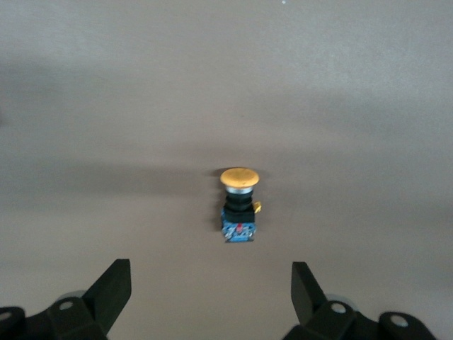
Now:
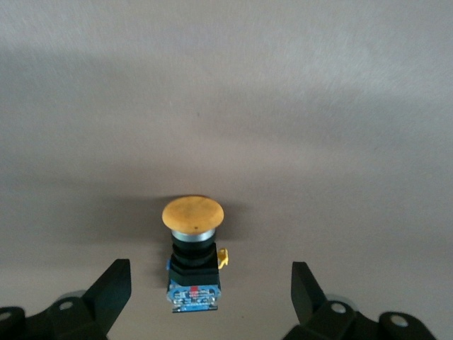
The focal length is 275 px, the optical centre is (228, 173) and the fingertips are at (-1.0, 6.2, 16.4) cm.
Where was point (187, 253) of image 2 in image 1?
[236, 201]
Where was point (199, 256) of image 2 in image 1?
[243, 204]
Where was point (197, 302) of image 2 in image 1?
[241, 235]
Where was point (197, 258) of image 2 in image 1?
[242, 204]
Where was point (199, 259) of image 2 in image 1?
[243, 205]
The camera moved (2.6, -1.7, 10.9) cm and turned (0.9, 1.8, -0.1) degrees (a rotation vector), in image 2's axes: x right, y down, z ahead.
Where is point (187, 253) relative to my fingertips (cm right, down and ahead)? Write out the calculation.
In image 1: (236, 201)
Lens distortion: small
Corrected for the turn = (236, 201) rotated by (-0.9, -1.8, 0.1) degrees = (227, 205)
Parallax in y = 205 - 253 = -48 px
Pixels from centre = 205 - 173 = 32 px
Depth = (focal length × move down - pixels from centre × move ahead) / parallax = (275 × (-1.7) - 32 × 10.9) / (-48) = (-467.5 - 348.8) / (-48) = -816.3 / (-48) = 17.0 cm
Right of the camera = (x - centre x) × depth / focal length = (187 - 228) × 17.0 / 275 = -2.5 cm
Down from the camera = (y - centre y) × depth / focal length = (253 - 173) × 17.0 / 275 = 4.9 cm
From the fingertips = (right, down, depth) - fingertips = (-2.5, 4.9, 17.0) - (-1.0, 6.2, 16.4) = (-1.5, -1.3, 0.6) cm
Would closing now pinch that exact spot? maybe
